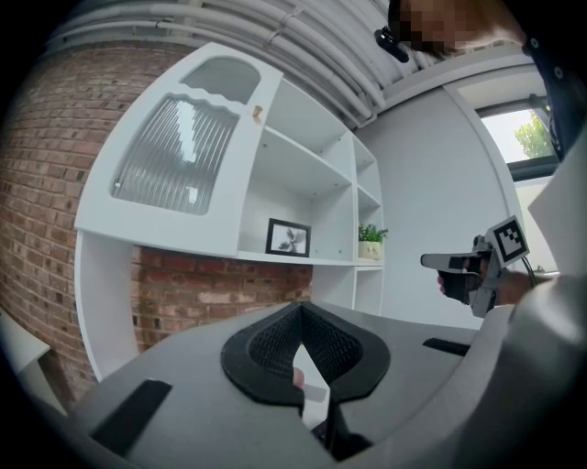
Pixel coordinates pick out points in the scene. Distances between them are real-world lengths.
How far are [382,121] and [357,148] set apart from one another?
0.898m

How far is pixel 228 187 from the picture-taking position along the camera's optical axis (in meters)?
0.231

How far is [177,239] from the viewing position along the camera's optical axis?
0.573ft

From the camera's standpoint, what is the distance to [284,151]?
0.384 meters

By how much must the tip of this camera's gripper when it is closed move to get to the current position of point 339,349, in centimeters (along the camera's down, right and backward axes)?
(1.3, 1.7, 4.7)

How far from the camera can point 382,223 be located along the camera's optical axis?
2.209ft

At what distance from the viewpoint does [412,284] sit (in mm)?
709

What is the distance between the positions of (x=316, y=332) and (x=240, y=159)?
29.6 cm

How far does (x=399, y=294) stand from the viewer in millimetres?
759

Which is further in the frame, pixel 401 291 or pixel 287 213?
pixel 401 291

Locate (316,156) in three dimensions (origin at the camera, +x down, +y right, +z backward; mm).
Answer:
(-247, 69, -410)

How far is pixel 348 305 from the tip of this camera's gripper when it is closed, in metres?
0.447

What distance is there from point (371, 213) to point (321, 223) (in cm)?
32.6

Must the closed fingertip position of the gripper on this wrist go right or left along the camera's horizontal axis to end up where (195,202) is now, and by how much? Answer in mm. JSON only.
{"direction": "left", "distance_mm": 174}

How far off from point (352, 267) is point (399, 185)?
0.862m

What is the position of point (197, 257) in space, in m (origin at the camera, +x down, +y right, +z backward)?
(0.092, -0.359, -0.444)

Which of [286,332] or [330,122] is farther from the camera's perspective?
[330,122]

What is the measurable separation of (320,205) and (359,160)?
0.438 m

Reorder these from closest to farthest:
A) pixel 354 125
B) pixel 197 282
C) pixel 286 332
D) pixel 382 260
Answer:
pixel 286 332 < pixel 197 282 < pixel 382 260 < pixel 354 125

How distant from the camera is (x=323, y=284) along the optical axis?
0.574m

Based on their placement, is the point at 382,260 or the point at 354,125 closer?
the point at 382,260

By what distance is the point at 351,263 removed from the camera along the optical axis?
0.458 m

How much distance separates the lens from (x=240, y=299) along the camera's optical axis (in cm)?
52.0

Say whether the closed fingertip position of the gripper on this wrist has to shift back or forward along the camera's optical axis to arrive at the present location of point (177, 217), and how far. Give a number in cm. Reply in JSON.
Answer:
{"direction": "forward", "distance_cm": 6.7}

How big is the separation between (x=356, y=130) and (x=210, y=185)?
5.668ft

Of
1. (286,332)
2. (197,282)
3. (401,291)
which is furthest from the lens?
(401,291)

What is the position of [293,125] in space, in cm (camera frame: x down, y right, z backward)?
(-52.4, -1.1, -57.9)
